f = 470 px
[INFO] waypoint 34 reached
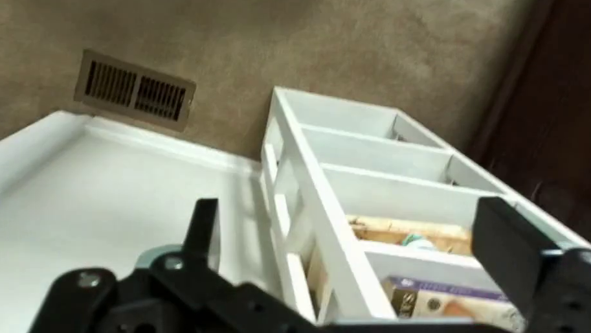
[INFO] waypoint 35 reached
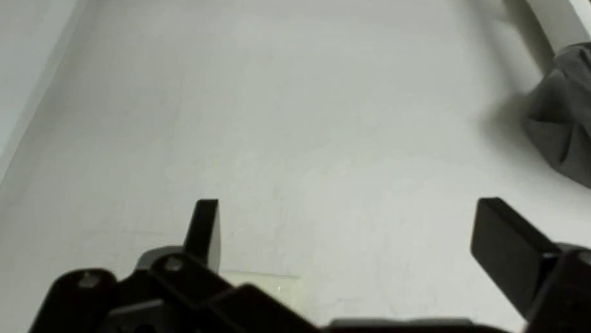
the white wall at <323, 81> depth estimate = 405 millimetres
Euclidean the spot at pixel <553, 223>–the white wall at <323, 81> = 200 millimetres
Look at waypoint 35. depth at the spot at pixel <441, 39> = 463 millimetres
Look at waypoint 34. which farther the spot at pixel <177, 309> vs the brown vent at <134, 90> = the brown vent at <134, 90>
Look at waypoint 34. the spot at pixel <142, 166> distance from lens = 1008 millimetres
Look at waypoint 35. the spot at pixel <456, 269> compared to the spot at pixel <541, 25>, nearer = the spot at pixel <456, 269>
